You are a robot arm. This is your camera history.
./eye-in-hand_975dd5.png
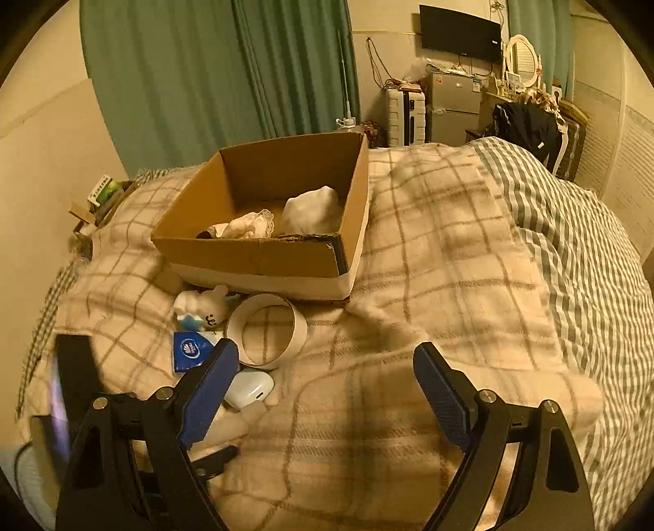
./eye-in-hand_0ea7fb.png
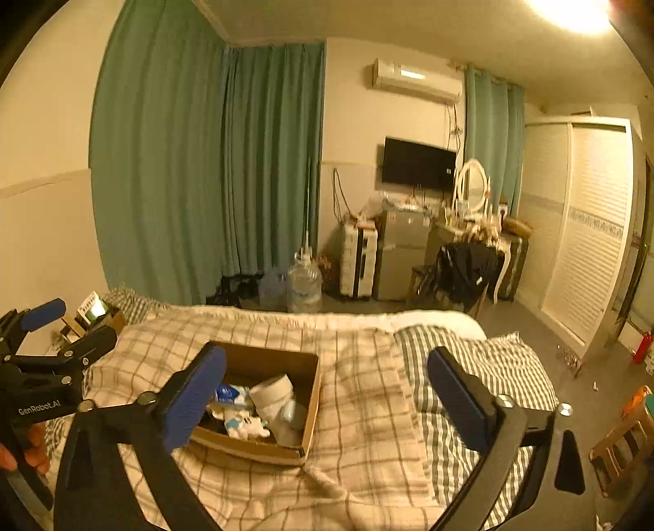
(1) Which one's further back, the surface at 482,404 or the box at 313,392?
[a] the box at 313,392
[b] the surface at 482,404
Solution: [a] the box at 313,392
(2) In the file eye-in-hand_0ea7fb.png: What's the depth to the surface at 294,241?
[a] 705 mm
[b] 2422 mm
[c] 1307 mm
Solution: [b] 2422 mm
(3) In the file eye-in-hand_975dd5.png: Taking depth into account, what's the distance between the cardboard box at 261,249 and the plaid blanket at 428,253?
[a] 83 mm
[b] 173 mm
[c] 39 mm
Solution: [b] 173 mm
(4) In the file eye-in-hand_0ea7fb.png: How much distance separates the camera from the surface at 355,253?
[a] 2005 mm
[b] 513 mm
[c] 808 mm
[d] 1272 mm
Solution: [a] 2005 mm
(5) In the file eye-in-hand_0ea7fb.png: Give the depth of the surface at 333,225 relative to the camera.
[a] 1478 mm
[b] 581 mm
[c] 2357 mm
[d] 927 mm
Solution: [c] 2357 mm
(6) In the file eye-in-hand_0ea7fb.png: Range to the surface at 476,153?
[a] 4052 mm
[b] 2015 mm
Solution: [b] 2015 mm
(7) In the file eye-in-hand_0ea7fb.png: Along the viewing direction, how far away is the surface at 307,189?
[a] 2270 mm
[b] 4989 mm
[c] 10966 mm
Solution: [a] 2270 mm
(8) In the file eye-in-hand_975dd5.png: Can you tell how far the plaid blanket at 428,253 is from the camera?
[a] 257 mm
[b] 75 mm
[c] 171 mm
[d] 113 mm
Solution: [a] 257 mm
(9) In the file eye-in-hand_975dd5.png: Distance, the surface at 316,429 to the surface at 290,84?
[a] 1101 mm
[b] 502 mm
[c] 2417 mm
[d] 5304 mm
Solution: [c] 2417 mm
